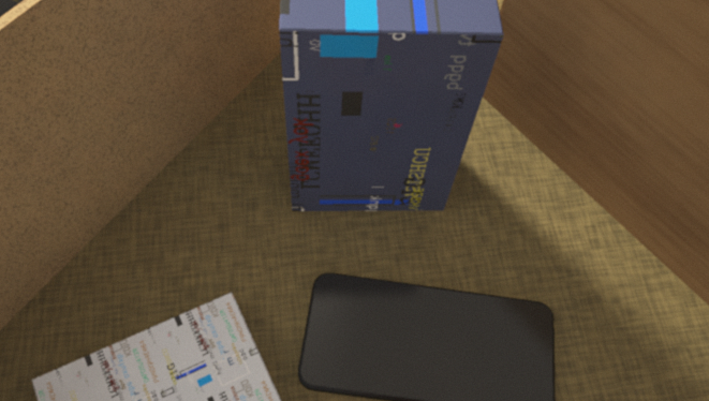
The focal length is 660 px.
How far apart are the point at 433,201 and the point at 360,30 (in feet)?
0.536

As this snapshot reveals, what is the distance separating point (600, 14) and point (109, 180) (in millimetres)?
301

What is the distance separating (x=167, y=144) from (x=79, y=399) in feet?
0.554

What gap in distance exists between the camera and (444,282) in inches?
16.56

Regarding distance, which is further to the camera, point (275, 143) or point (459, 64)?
point (275, 143)

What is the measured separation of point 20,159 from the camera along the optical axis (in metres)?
0.334

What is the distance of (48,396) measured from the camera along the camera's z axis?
351mm

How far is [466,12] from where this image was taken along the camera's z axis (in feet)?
1.006

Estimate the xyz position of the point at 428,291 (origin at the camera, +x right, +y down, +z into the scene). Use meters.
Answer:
(0.046, 0.056, 0.408)

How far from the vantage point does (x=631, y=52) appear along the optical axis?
36.3 centimetres

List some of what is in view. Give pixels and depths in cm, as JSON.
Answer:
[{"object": "box", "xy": [383, 75], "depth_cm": 32.4}, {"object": "phone", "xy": [429, 347], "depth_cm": 39.0}]

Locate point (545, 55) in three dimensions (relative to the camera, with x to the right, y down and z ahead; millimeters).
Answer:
(121, -92, 419)

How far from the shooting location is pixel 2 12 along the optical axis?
1.250 feet

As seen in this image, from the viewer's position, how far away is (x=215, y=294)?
41.0cm

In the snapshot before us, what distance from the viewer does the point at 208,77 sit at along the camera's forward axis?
17.36 inches

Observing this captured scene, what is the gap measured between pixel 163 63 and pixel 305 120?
100 mm
